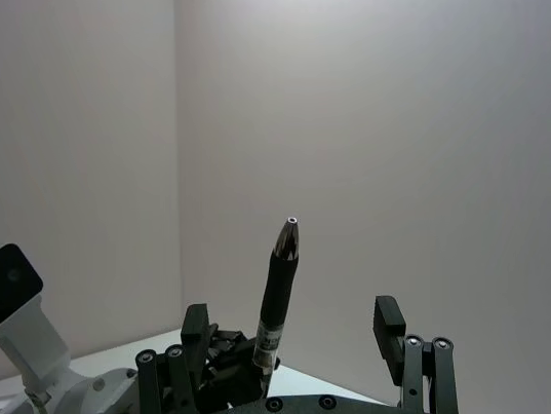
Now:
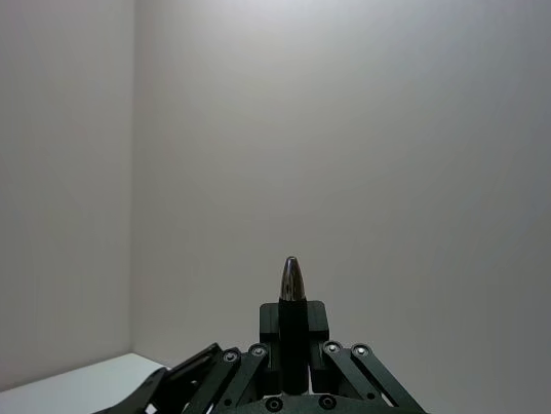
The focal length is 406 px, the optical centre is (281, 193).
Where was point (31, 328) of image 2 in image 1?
[93, 302]
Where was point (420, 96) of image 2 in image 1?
[463, 61]
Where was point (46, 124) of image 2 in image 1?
[97, 112]
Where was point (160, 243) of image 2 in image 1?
[207, 223]
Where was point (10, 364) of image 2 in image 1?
[77, 334]
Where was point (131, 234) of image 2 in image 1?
[179, 215]
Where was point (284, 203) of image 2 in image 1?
[326, 179]
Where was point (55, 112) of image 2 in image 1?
[105, 100]
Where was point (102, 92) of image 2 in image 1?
[146, 79]
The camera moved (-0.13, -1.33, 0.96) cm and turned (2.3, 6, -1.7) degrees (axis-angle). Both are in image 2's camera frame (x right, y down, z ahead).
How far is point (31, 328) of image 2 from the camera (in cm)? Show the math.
Match in image 1: (93, 302)
Lens distortion: small
With the camera's turn undone = (93, 302) rotated by (-2.3, -6, 1.7) degrees = (32, 320)
Shift in y = 320 - 328 = -8 px, too small to triangulate
Depth ≈ 75.9 cm
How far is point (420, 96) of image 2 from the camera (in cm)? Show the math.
Match in image 1: (463, 61)
Lens distortion: small
With the camera's turn undone = (463, 61) rotated by (-2.3, -6, 1.7) degrees = (416, 88)
Shift in y = 88 - 96 = -8 px, too small to triangulate
Depth ≈ 54.9 cm
